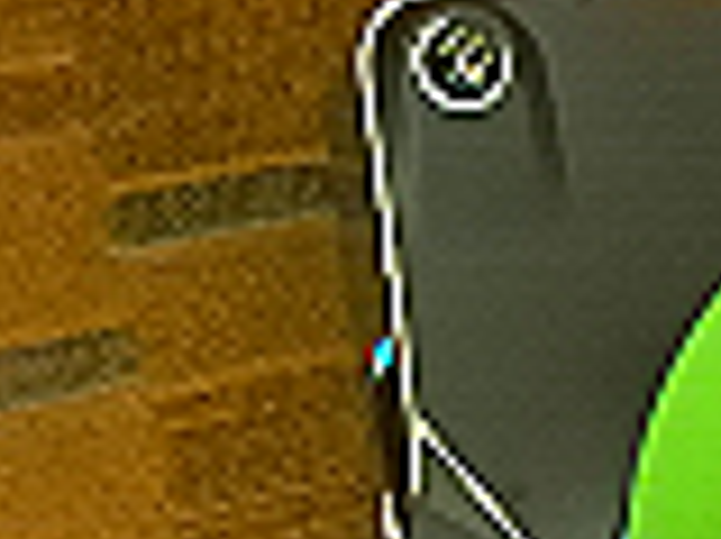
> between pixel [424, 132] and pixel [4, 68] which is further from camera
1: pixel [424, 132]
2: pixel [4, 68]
2: pixel [4, 68]
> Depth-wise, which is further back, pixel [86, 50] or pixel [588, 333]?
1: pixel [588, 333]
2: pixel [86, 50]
2: pixel [86, 50]
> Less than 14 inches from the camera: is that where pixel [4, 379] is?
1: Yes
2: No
2: No
